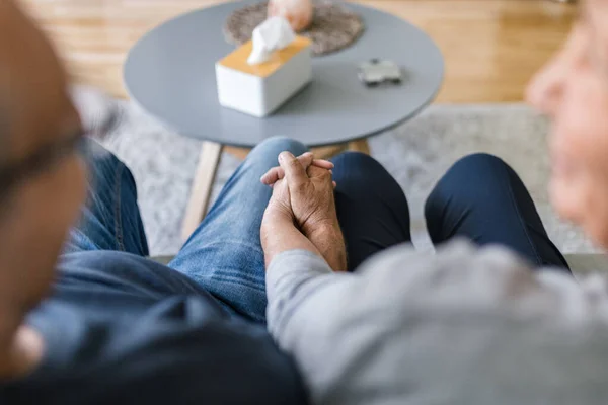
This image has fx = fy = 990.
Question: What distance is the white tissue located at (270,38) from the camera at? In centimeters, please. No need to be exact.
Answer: 207

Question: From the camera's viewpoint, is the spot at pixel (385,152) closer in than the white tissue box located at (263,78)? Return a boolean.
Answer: False

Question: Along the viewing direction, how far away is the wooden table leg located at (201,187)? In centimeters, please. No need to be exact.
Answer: 237

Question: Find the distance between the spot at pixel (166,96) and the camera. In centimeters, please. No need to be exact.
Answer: 218

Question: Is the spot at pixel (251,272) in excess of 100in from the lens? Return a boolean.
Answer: False

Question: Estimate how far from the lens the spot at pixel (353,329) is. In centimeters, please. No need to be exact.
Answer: 122

